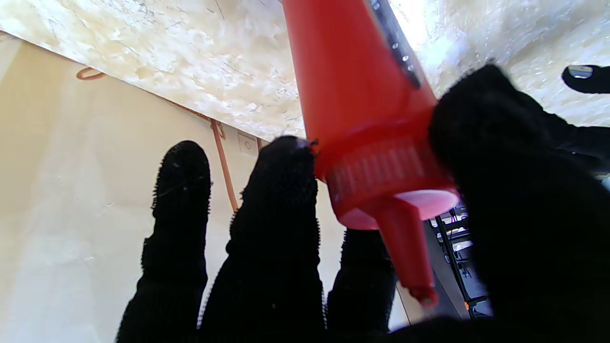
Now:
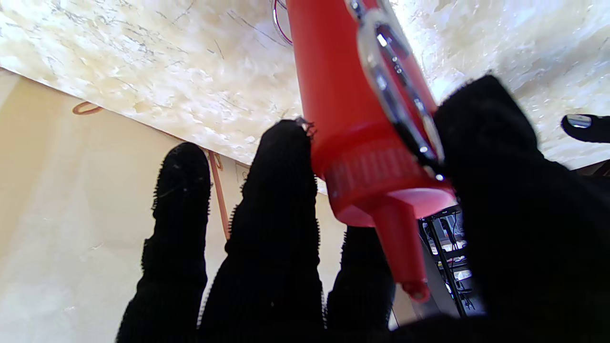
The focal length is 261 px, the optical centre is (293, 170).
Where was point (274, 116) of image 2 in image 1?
[275, 81]
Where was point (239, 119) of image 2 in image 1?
[240, 85]
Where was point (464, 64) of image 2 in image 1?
[467, 22]
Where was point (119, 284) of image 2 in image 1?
[133, 238]
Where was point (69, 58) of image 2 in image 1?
[70, 20]
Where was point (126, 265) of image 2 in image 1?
[139, 222]
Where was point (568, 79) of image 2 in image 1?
[572, 39]
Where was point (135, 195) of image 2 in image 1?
[142, 158]
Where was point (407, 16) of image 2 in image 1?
out of view
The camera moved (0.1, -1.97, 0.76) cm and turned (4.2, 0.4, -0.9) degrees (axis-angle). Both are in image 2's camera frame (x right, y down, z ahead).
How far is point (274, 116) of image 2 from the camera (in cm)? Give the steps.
Match in image 1: (275, 81)
Lens distortion: small
With the camera's turn undone = (275, 81) rotated by (-4.2, -0.4, 0.9) degrees = (275, 102)
Shift in y = 102 - 116 = -14 px
Pixels from centre = 102 - 170 = -68 px
Depth = (focal length * move down - pixels from centre * move ahead) / shift = (261 * (-1.97) - (-68) * 0.76) / (-14) = (-514.17 - (-51.68)) / (-14) = -462.49 / (-14) = 33.0 cm
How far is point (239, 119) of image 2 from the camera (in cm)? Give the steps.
Match in image 1: (240, 85)
Lens distortion: small
With the camera's turn undone = (240, 85) rotated by (-4.2, -0.4, 0.9) degrees = (240, 105)
Shift in y = 105 - 119 = -14 px
Pixels from centre = 105 - 170 = -65 px
Depth = (focal length * move down - pixels from centre * move ahead) / shift = (261 * (-1.97) - (-65) * 0.76) / (-14) = (-514.17 - (-49.4)) / (-14) = -464.77 / (-14) = 33.2 cm
